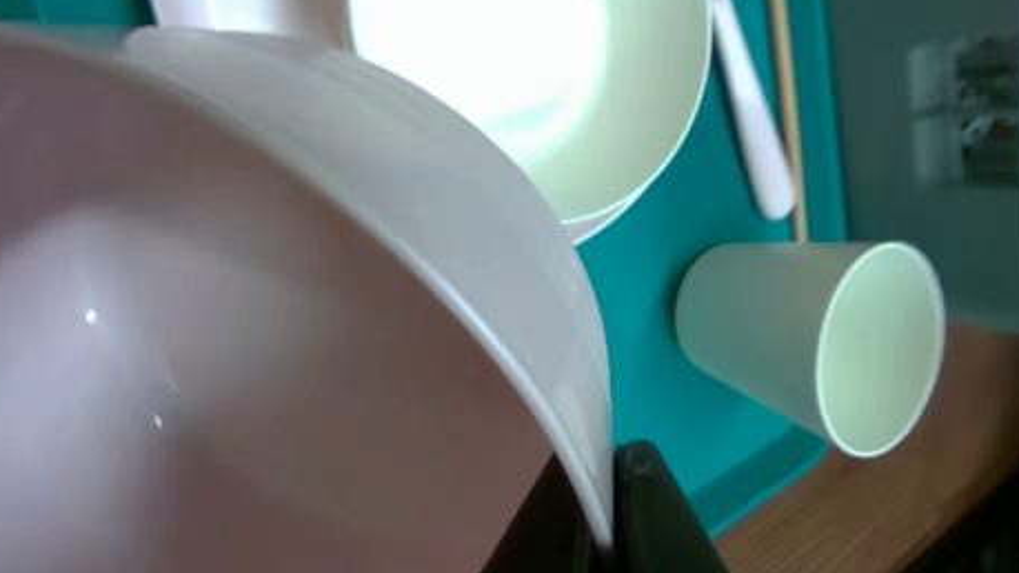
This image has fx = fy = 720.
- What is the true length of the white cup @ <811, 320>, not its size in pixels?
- About 10 cm
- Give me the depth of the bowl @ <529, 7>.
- About 25 cm
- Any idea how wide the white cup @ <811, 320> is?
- About 6 cm
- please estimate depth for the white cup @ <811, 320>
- About 24 cm
